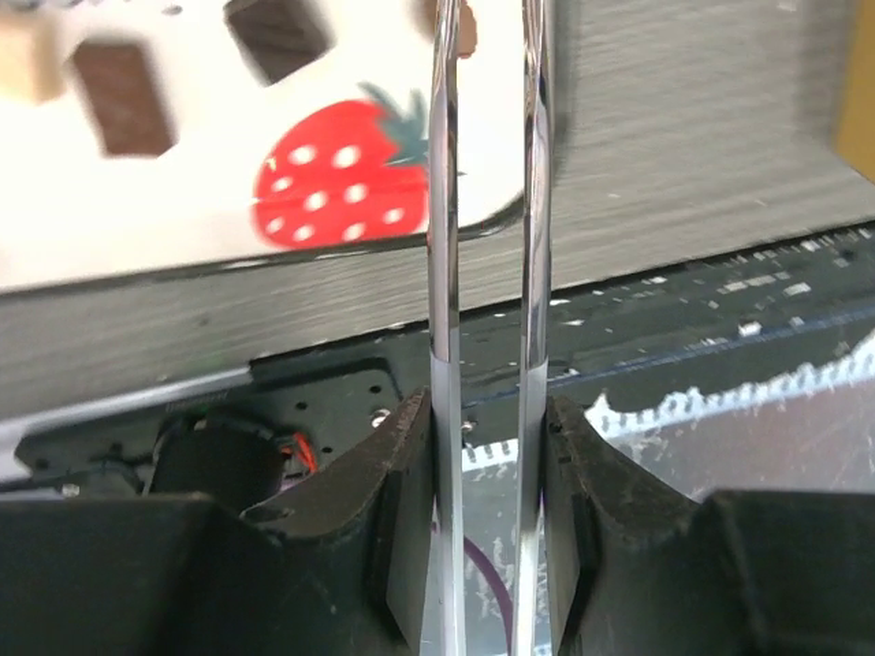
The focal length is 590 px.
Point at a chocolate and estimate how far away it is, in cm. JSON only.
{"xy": [110, 62], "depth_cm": 19.2}
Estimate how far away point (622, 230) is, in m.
0.285
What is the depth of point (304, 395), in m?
0.314
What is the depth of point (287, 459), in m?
0.331
